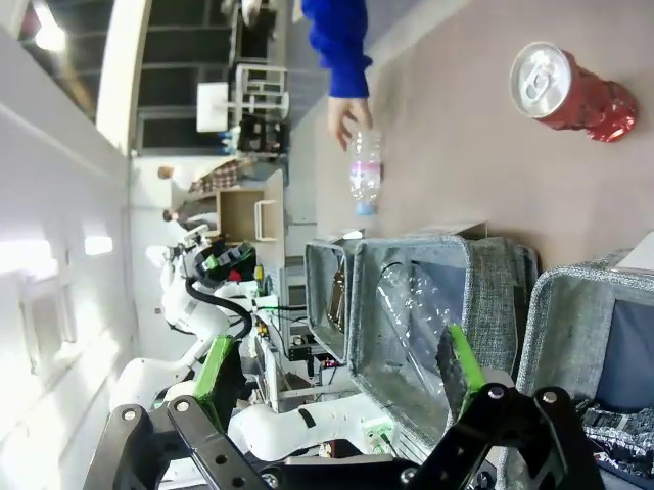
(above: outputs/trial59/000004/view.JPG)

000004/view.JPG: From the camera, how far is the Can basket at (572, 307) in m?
0.28
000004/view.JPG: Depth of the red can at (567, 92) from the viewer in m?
0.17
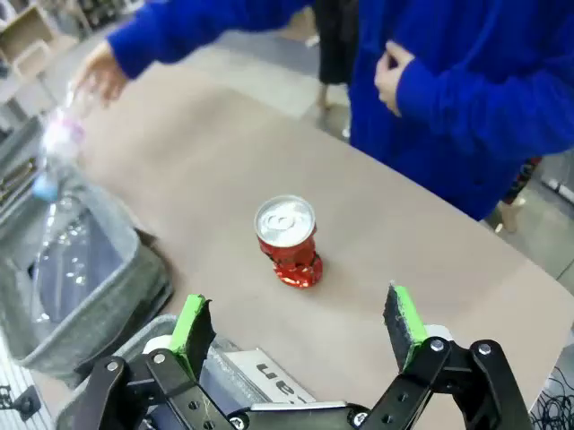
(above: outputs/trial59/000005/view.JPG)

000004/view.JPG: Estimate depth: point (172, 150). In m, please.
4.94
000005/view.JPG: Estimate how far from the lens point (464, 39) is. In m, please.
0.31
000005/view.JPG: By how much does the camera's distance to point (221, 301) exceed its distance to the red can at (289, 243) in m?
0.11
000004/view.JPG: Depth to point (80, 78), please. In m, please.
3.85
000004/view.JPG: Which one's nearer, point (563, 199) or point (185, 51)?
point (563, 199)
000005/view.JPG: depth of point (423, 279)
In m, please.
0.36
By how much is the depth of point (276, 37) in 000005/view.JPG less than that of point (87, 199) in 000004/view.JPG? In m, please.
1.02
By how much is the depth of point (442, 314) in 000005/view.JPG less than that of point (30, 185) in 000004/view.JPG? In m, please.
1.82
